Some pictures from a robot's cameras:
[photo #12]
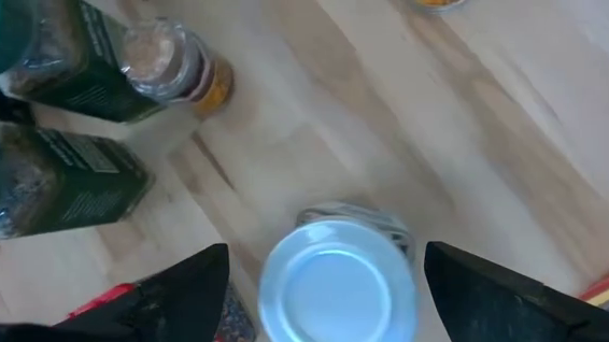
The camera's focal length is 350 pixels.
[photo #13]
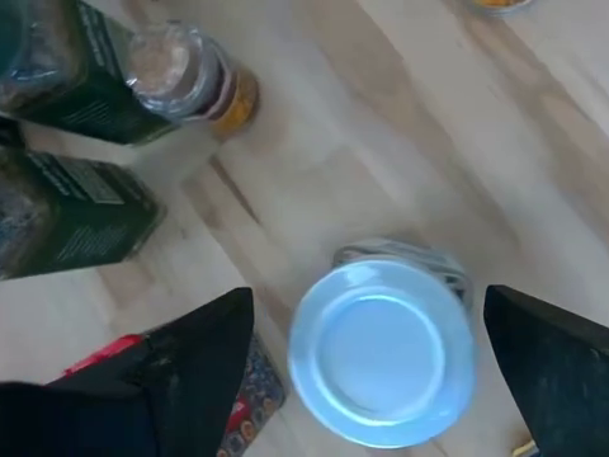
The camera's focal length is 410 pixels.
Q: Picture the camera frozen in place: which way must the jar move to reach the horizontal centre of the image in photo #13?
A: right
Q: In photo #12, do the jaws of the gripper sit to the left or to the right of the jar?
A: right
